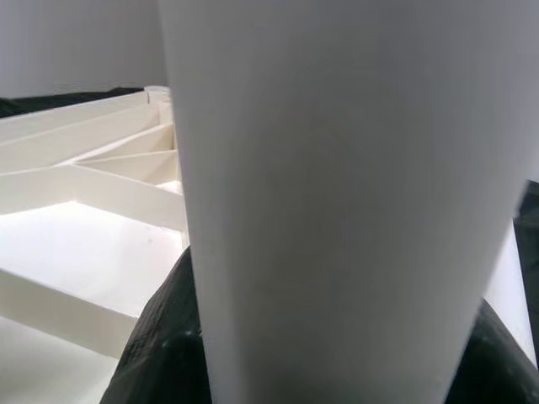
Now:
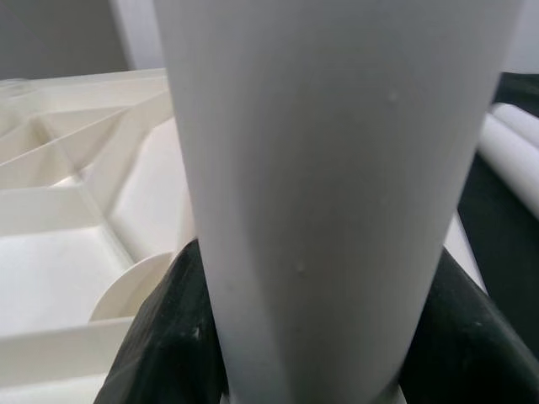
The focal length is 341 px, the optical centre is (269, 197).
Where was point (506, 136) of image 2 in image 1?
out of view
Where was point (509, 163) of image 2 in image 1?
out of view
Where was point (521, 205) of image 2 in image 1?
out of view
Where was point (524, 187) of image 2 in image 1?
out of view
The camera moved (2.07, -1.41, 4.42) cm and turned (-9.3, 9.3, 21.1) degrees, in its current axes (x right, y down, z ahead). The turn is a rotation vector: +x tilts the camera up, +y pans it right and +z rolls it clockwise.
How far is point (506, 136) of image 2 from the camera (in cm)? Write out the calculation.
Match in image 1: out of view, so can't triangulate
Depth ≈ 30.0 cm
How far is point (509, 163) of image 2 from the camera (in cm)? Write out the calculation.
Match in image 1: out of view, so can't triangulate
Depth ≈ 26.6 cm
